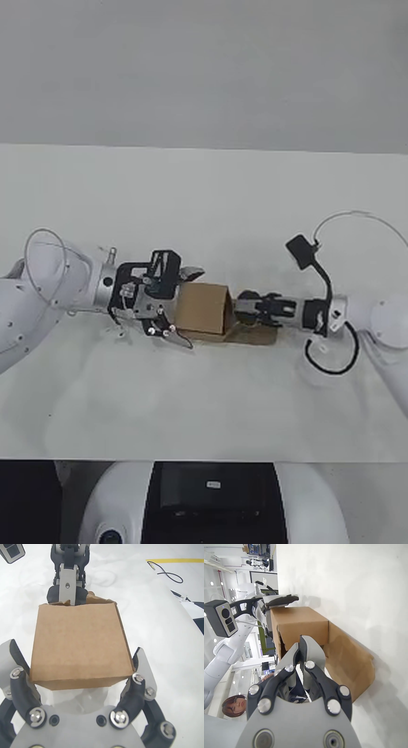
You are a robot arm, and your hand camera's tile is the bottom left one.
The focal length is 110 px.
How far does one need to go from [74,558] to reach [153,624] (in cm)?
17.7

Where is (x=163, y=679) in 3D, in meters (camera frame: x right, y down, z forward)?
(0.088, 0.048, 0.180)

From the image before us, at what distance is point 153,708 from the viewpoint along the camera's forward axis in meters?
0.08

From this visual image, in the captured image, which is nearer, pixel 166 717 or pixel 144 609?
pixel 166 717

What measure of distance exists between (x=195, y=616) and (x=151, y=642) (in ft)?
1.86

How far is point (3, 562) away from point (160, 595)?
439mm

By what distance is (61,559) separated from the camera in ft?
0.40

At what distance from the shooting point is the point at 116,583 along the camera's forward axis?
269mm

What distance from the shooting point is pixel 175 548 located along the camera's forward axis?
1.73 metres

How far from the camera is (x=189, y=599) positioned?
1.16 m

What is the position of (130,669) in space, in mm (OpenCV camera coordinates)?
(22, 18, 93)

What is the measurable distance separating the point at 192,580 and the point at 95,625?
5.951ft

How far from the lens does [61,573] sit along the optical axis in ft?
0.40

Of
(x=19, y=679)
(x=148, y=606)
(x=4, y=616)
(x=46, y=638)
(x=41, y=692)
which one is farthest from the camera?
(x=148, y=606)

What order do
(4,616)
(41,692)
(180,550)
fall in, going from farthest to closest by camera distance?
(180,550) > (4,616) > (41,692)

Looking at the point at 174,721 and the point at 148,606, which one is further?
the point at 148,606

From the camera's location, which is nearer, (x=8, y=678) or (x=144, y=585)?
(x=8, y=678)

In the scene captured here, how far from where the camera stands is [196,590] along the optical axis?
51.19 inches

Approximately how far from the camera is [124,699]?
0.08 metres

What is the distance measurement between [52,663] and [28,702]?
31mm

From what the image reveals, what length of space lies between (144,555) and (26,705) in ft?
6.65

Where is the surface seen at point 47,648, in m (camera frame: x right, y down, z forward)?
(-0.046, 0.002, 0.087)

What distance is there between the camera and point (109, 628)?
0.346 ft
